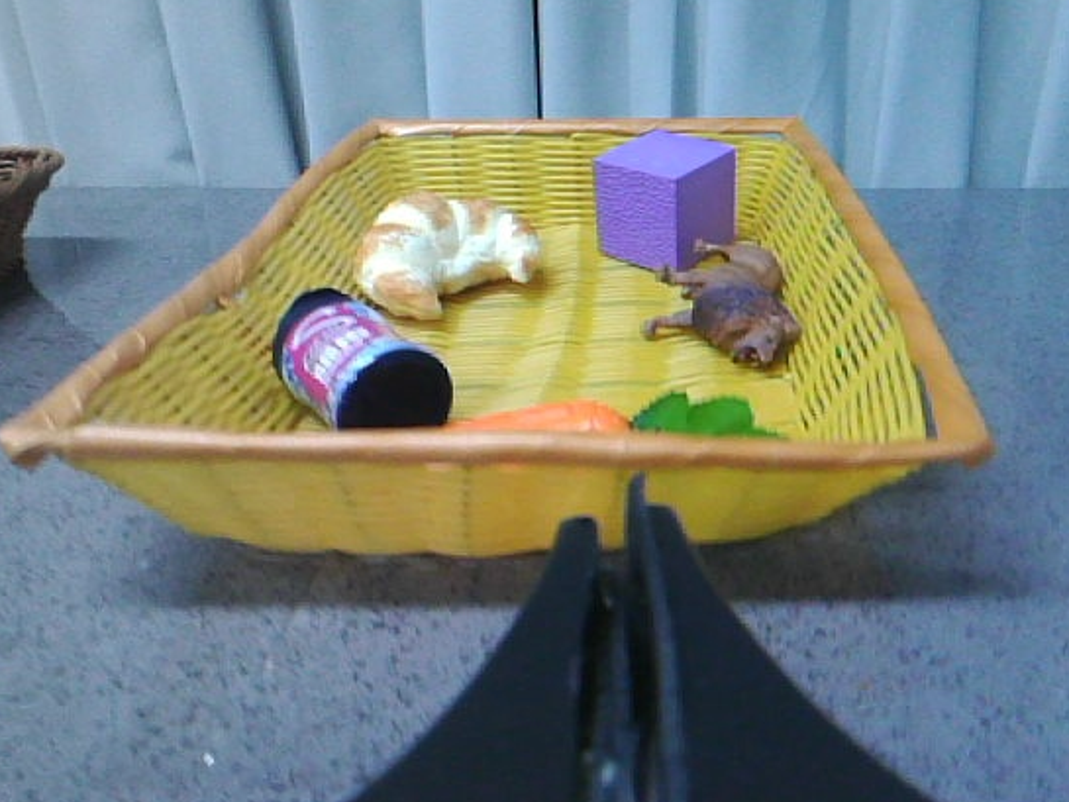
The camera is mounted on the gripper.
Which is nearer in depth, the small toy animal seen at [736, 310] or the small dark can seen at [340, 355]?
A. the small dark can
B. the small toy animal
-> A
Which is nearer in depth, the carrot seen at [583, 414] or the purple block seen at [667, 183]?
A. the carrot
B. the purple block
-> A
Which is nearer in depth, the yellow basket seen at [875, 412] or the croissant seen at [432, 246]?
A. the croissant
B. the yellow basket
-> B
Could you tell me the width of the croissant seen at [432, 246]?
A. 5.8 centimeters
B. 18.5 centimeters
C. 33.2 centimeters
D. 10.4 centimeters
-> A
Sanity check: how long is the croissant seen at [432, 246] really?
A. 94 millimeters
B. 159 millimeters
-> A
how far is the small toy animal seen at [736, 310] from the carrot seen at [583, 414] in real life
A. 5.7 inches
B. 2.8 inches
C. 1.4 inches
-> A
